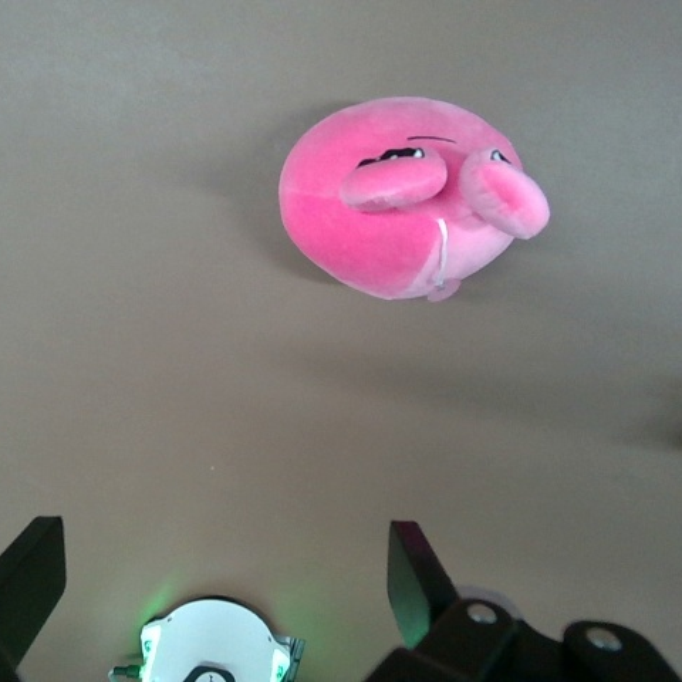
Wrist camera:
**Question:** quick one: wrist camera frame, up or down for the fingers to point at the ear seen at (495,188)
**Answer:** Up, in the camera frame.

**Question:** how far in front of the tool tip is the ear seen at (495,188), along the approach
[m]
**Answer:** Approximately 0.163 metres.

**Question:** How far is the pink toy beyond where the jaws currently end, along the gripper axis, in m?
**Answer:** That'd be 0.159 metres.

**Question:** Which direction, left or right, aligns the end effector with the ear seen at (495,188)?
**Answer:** Right, as far as I can tell.

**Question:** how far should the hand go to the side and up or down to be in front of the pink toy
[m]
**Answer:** Needs 0.091 metres to the right and 0.136 metres up to point at the pink toy.

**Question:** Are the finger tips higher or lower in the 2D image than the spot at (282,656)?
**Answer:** The finger tips are higher in the 2D image.

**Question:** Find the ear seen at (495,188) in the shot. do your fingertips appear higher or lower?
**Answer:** The fingertips are lower in the shot.

